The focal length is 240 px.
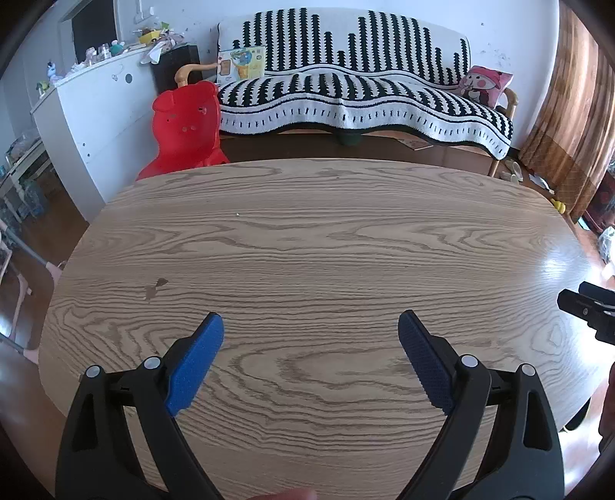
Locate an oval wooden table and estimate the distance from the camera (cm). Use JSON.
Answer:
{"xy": [308, 246], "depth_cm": 29.9}

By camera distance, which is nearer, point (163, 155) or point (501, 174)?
point (163, 155)

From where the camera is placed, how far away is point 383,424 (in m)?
0.16

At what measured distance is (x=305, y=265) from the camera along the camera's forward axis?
280mm

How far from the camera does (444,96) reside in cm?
77.1

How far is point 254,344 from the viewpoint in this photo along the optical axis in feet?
0.72

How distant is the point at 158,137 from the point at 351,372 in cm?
108.6

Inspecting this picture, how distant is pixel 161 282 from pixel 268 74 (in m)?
1.32

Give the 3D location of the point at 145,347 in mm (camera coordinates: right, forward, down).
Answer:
(-188, 209, 114)

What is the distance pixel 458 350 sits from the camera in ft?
0.66

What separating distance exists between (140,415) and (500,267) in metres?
0.40

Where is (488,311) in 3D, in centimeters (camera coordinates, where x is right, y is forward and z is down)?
(22.5, 22.4, 7.8)

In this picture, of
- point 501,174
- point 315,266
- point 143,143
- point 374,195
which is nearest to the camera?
point 315,266

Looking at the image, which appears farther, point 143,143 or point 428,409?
point 143,143

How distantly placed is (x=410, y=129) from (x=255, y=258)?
88.8 centimetres

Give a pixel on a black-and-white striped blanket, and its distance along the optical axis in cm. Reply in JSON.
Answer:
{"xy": [365, 92], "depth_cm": 77.7}

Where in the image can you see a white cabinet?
(100,115)

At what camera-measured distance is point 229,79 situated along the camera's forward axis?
3.492ft

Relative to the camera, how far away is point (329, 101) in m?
0.79

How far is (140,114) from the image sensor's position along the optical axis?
100.2cm

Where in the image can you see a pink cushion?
[486,85]
